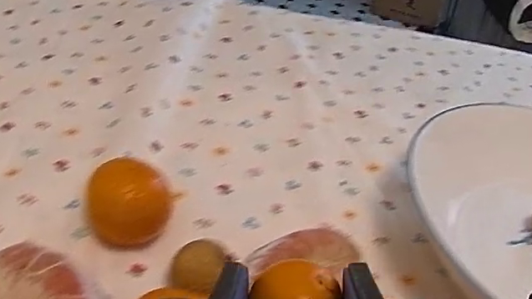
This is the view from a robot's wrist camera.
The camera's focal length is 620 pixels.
Input: Suppose someone exchanges the positions of the small round orange citrus fruit at [130, 204] and the small brownish-yellow round fruit at [293, 297]; where would the small round orange citrus fruit at [130, 204] sit relative to the small brownish-yellow round fruit at [293, 297] in the photo, right or left?
1: left
2: right
Output: 2: right
Input: If I want a cropped picture showing the small round orange citrus fruit at [130, 204] without the small brownish-yellow round fruit at [293, 297], should I cut from the right or left side?
1: right
2: left
Output: 1: right
Input: Is the sign of range_to(the small brownish-yellow round fruit at [293, 297]) minus range_to(the small round orange citrus fruit at [130, 204]) positive or negative?
1: positive
2: negative
Output: 2: negative
